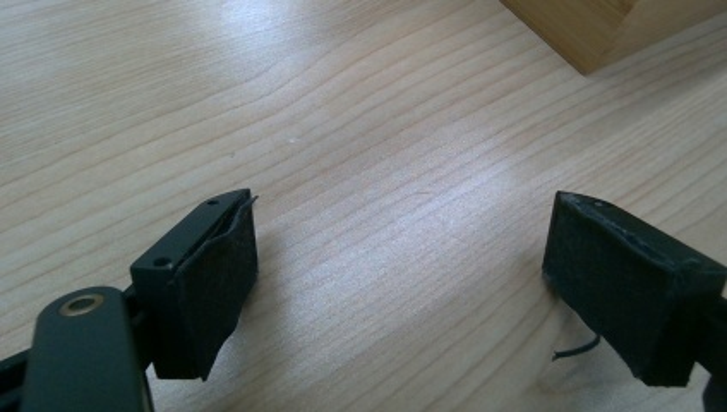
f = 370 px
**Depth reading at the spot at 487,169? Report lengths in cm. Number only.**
11.9

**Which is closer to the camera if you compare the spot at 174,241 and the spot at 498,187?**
spot at 174,241

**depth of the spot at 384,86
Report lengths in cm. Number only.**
13.4

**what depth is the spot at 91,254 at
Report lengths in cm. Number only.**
10.7

